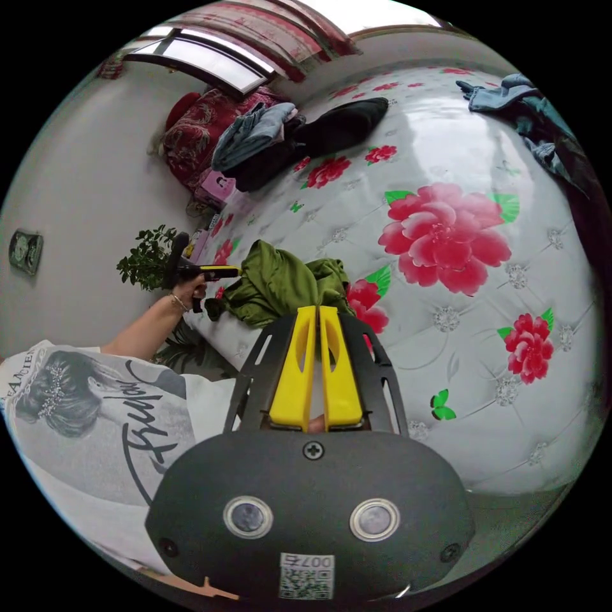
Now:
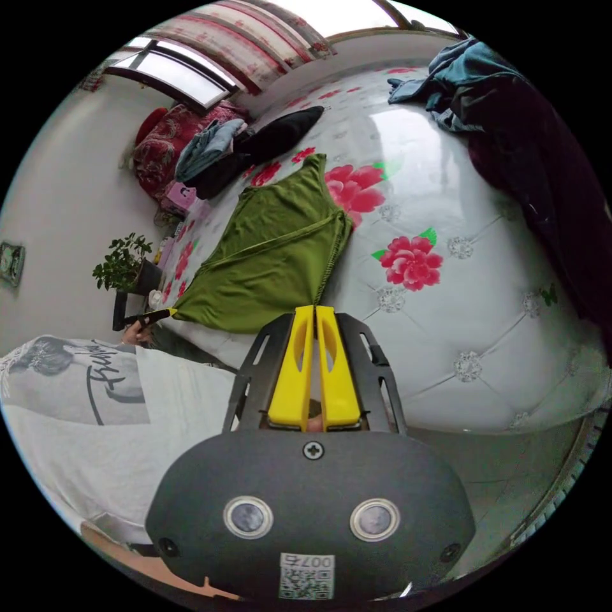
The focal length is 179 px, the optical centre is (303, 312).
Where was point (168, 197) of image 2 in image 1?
[203, 186]
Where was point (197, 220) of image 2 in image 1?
[237, 214]
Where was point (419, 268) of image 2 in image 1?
[536, 356]
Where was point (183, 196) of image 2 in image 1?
[220, 186]
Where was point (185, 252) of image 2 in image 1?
[222, 250]
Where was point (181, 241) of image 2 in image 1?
[217, 236]
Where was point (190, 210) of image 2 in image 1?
[227, 202]
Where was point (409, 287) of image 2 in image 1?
[524, 377]
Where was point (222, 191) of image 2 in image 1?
[268, 184]
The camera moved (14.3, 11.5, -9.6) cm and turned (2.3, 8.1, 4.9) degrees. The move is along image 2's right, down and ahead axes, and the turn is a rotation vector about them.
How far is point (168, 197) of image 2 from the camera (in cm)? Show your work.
Same point in image 1: (203, 186)
Lens distortion: too large to triangulate
Estimated depth ≈ 108.8 cm
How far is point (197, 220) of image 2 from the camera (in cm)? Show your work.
Same point in image 1: (237, 214)
Lens distortion: too large to triangulate
Estimated depth ≈ 102.4 cm
